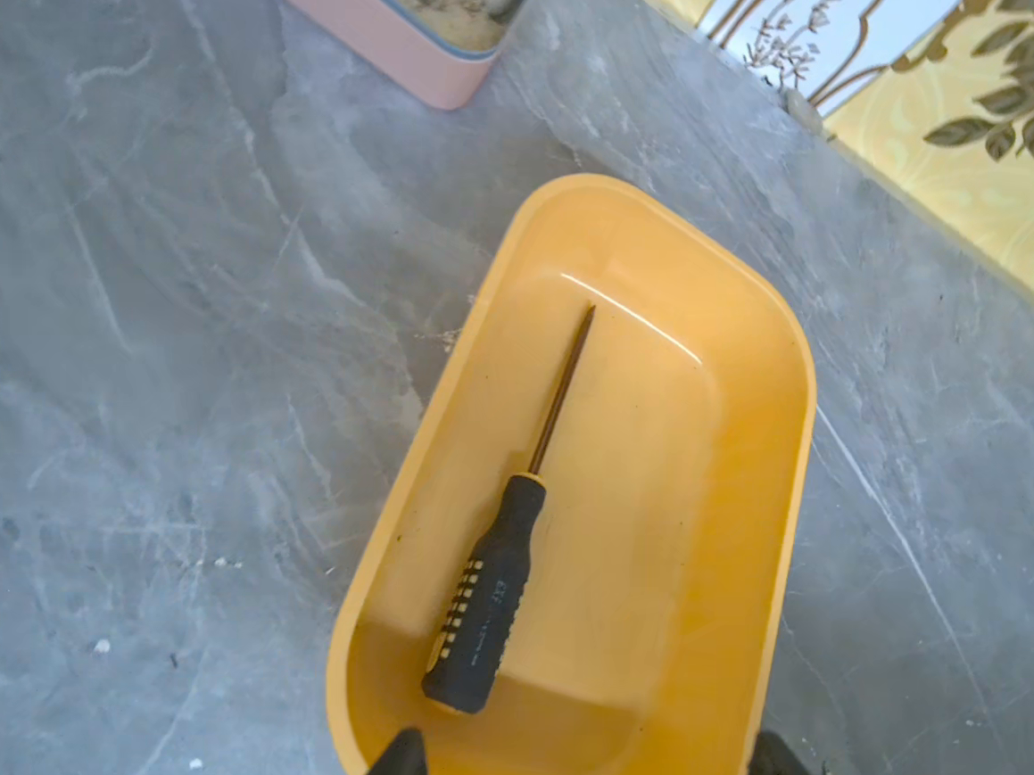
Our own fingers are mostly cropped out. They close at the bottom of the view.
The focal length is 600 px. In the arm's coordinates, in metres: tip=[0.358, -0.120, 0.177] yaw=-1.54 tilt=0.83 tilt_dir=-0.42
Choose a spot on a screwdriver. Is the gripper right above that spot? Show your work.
Screwdriver: at (469, 640)
Spot straight below the gripper: (397, 662)
Offset right in the picture ≈ 0.022 m
Offset up in the picture ≈ 0.008 m
Picture right, in the arm's axes = (cos(yaw), sin(yaw)) = (cos(-1.54), sin(-1.54)) = (0.031, -1.000)
Picture up, in the arm's axes = (-sin(yaw), cos(yaw)) = (1.000, 0.031)
Move = offset right × picture right + offset up × picture up = 0.022 × (0.031, -1.000) + 0.008 × (1.000, 0.031) = (0.009, -0.022) m
Goal = tip + move = (0.358, -0.120) + (0.009, -0.022) = (0.367, -0.142) m
Length of the move = √(0.009² + (-0.022)²) = 0.024 m
Lined up (within 0.02 m)? 0.024 ≥ 0.02, so no
